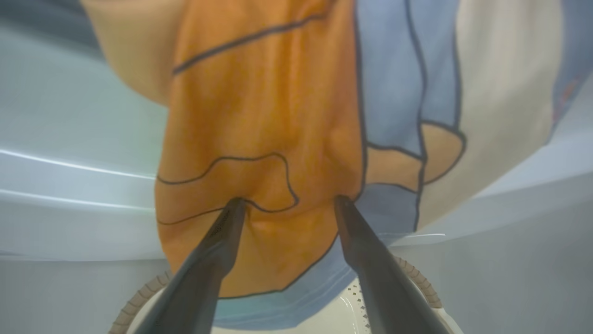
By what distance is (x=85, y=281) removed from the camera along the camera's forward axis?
275 mm

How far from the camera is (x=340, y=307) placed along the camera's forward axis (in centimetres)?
31.2

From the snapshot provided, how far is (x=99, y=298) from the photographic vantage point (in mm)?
270
